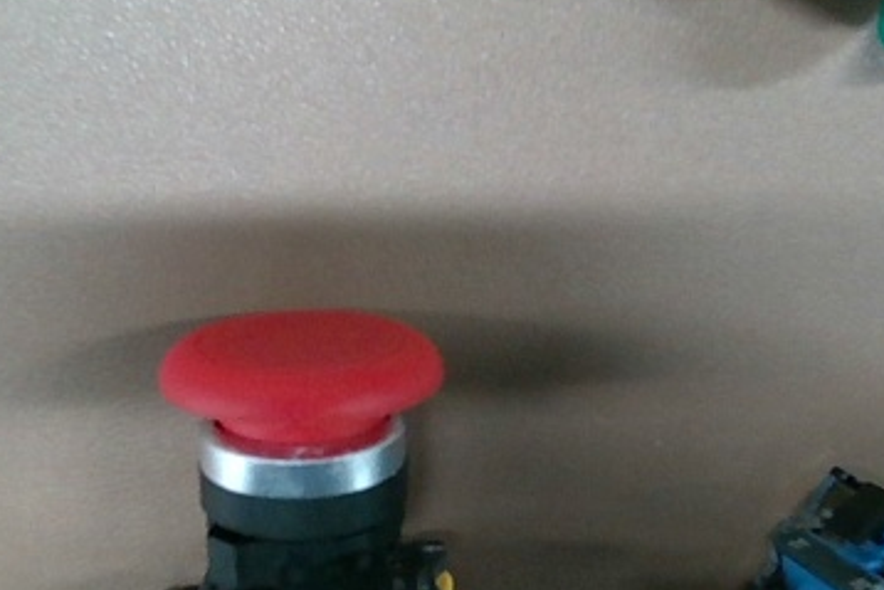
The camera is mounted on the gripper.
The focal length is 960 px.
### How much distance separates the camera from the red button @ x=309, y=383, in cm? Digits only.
12.5

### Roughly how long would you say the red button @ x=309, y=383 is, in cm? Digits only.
3.8

